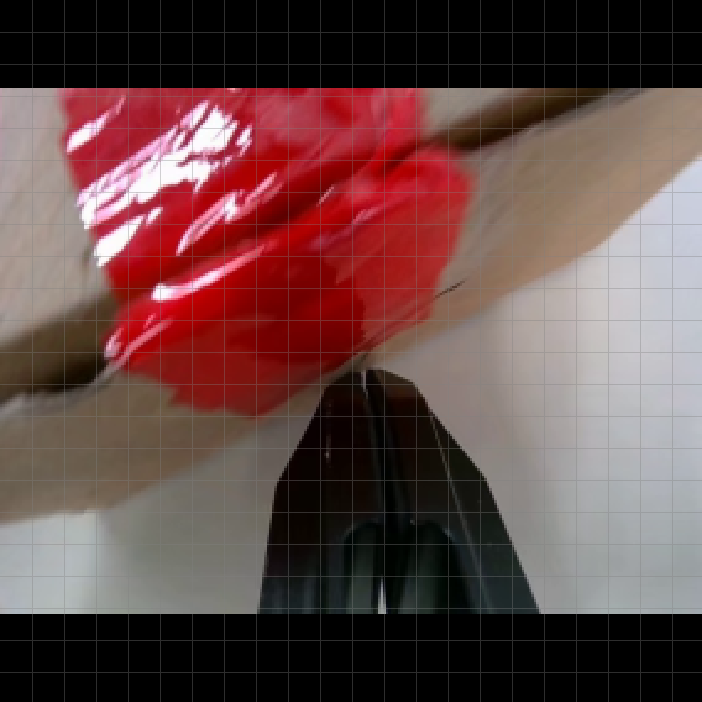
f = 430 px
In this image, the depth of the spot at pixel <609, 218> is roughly 9 cm.
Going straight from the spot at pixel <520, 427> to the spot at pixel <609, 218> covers 5 cm.
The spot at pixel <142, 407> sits 6 cm from the camera.
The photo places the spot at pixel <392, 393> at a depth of 7 cm.
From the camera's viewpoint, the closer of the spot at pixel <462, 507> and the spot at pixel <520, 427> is the spot at pixel <462, 507>.
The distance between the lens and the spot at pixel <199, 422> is 7 cm.
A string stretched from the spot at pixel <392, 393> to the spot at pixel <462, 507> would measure 2 cm.
